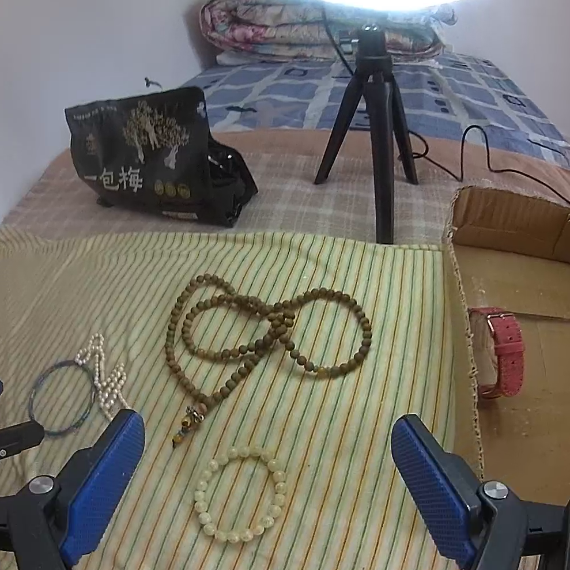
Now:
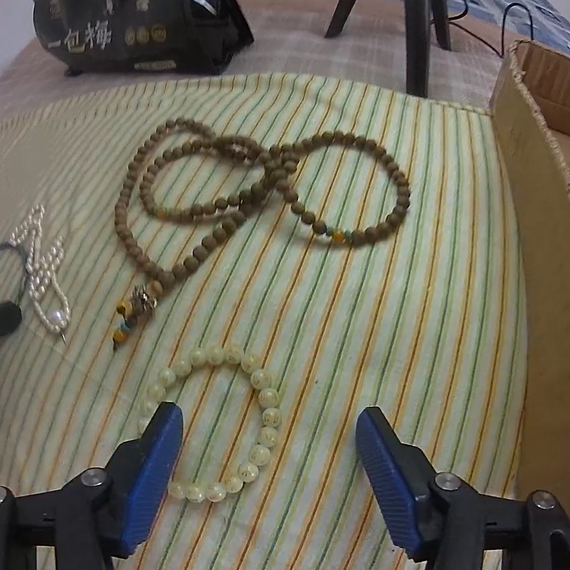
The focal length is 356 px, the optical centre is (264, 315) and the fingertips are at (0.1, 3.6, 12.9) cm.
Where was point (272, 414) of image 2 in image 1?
[281, 486]
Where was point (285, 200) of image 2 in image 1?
[286, 348]
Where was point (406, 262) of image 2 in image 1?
[367, 385]
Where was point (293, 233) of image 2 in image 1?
[291, 370]
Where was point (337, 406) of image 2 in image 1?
[322, 480]
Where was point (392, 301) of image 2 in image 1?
[357, 412]
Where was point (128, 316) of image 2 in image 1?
[186, 426]
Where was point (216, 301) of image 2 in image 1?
[243, 416]
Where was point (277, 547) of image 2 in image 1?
out of view
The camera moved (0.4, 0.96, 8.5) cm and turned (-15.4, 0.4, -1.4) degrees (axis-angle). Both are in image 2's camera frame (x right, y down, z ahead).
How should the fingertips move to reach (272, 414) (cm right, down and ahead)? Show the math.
In image 1: (281, 486)
Lens distortion: too large to triangulate
Estimated depth: about 12.9 cm
Right of the camera = (x - centre x) * depth / focal length = (272 - 264) * 12.9 / 356 = 0.3 cm
Down from the camera = (y - centre y) * depth / focal length = (414 - 315) * 12.9 / 356 = 3.6 cm
From the fingertips = (right, down, depth) - fingertips = (0.3, 3.6, 12.9) - (0.1, 3.6, 12.9) = (0.2, 0.0, 0.0) cm
Between the fingers? yes
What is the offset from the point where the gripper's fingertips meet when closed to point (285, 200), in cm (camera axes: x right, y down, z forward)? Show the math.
In image 1: (286, 348)
Lens distortion: too large to triangulate
Estimated depth: about 15.2 cm
Right of the camera: about 0.9 cm
Down from the camera: about -5.1 cm
From the fingertips = (right, down, depth) - fingertips = (0.9, -5.1, 15.2) - (0.1, 3.6, 12.9) = (0.8, -8.7, 2.3) cm
Between the fingers? no
